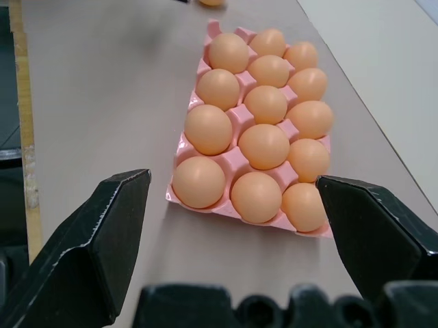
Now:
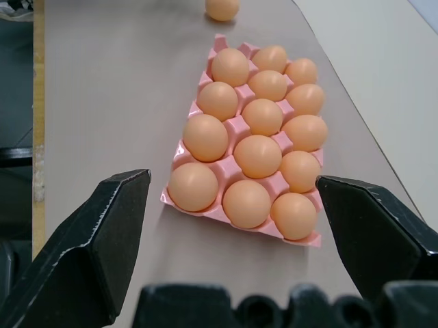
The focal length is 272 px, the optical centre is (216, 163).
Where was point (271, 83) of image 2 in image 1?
[272, 68]
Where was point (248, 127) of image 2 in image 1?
[252, 116]
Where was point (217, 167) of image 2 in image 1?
[222, 159]
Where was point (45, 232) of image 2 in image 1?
[42, 238]
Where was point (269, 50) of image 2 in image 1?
[266, 35]
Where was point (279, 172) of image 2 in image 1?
[287, 162]
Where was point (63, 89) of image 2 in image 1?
[51, 83]
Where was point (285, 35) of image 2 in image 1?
[280, 19]
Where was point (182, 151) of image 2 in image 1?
[184, 145]
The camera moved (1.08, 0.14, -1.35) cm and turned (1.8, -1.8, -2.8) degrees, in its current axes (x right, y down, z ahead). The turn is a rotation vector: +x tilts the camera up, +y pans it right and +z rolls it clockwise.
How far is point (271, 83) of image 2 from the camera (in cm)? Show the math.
Same point in image 1: (272, 68)
Lens distortion: small
Without the rotation = (272, 68) rotated by (-1.8, 1.8, 2.8) degrees = (285, 80)
Parallax in x = 285 − 271 = 14 px
Pixels from centre = 285 − 216 = 69 px
Depth = (focal length × move right − pixels from centre × move ahead) / parallax = (272 × 1.08 − 69 × (-1.35)) / 14 = (293.76 − (-93.15)) / 14 = 386.91 / 14 = 27.6 cm
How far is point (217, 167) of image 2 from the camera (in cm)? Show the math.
Same point in image 1: (222, 159)
Lens distortion: small
Without the rotation = (222, 159) rotated by (-1.8, 1.8, 2.8) degrees = (231, 168)
Parallax in x = 231 − 217 = 14 px
Pixels from centre = 231 − 216 = 15 px
Depth = (focal length × move right − pixels from centre × move ahead) / parallax = (272 × 1.08 − 15 × (-1.35)) / 14 = (293.76 − (-20.25)) / 14 = 314.01 / 14 = 22.4 cm
